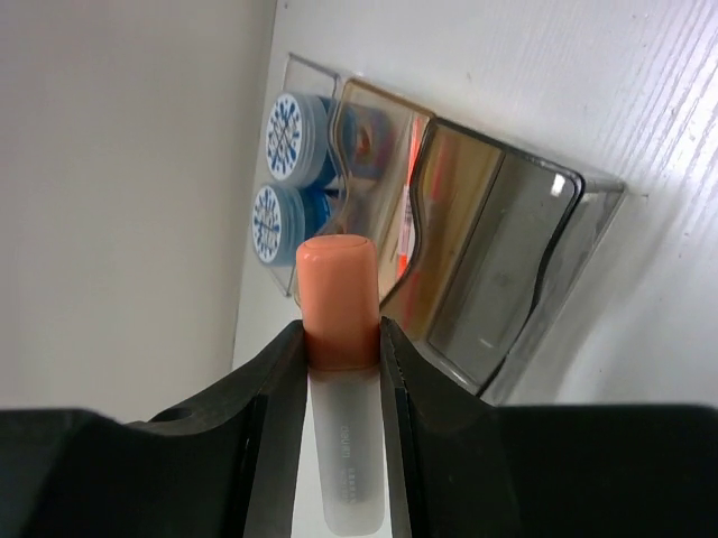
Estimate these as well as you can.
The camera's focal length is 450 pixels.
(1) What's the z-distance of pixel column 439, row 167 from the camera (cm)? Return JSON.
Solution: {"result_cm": 29.0}
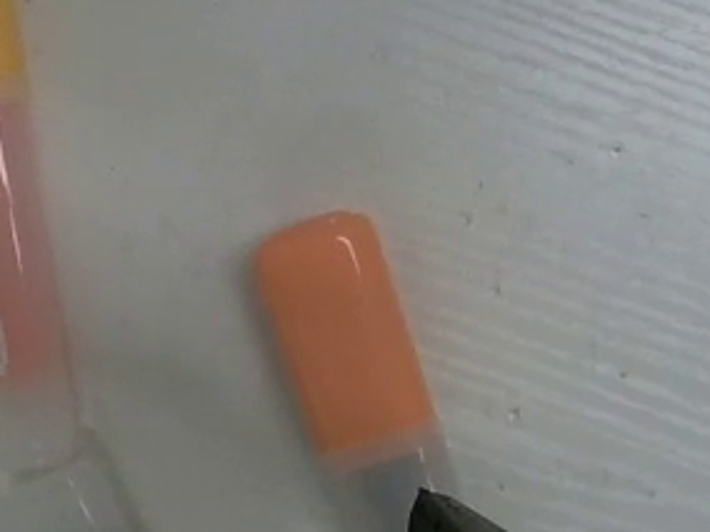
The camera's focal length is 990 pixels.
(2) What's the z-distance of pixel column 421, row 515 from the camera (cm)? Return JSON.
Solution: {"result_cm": 14.4}
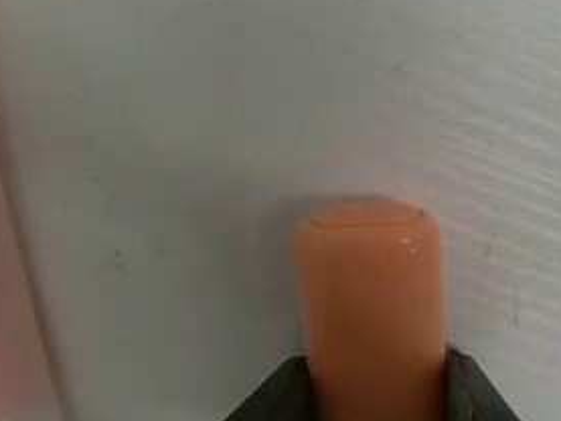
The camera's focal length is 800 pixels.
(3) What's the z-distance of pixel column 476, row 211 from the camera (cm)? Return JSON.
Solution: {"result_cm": 13.9}
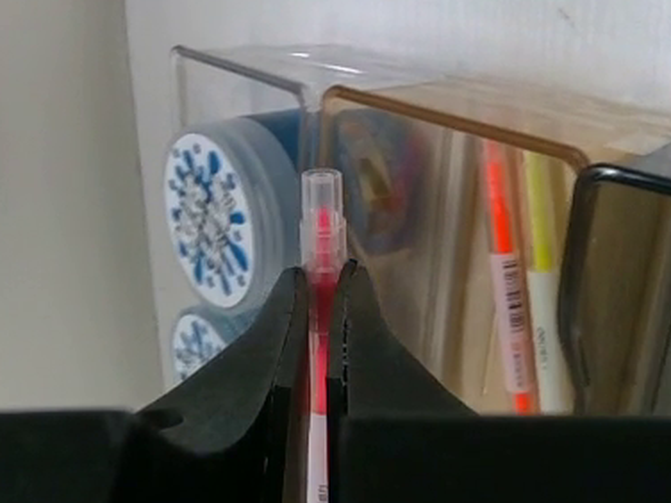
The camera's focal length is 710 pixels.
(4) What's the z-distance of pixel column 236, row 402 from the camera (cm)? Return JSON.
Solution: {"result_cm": 8.1}
